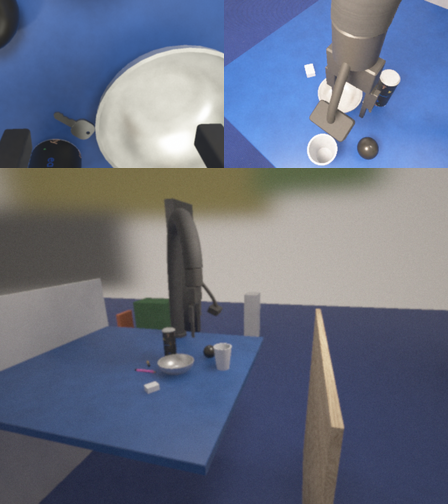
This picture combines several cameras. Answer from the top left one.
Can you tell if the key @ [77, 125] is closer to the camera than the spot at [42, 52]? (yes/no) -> no
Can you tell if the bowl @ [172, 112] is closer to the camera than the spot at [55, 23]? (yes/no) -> no
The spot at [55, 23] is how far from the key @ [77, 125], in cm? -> 10.5
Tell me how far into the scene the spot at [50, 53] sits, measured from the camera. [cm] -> 22.8
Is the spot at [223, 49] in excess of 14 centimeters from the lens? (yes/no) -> yes
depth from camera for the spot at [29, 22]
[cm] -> 21.3
